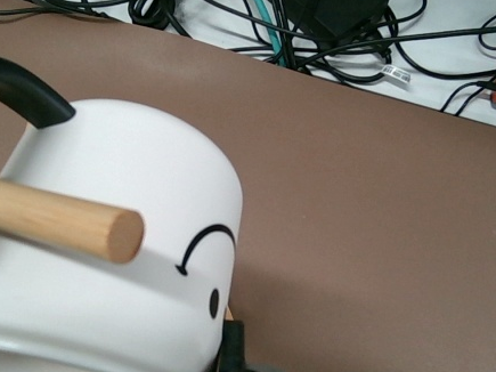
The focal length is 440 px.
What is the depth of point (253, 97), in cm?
45.5
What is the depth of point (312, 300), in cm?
39.5
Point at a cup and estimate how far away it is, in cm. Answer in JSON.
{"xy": [112, 299], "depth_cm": 10.7}
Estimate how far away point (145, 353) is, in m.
0.107
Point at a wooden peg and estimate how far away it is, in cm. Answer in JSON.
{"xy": [38, 216], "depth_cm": 8.4}
